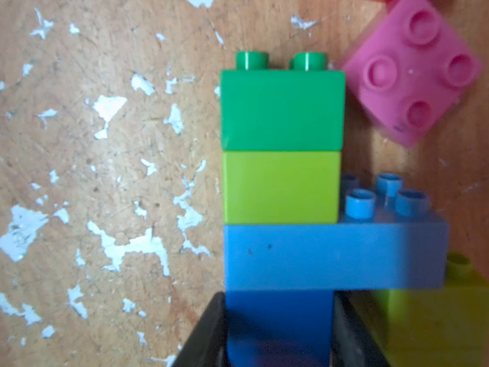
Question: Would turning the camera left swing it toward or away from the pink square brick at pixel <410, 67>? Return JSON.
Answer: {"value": "away from"}

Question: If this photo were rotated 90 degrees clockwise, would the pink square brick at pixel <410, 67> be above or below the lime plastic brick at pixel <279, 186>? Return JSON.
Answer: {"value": "below"}

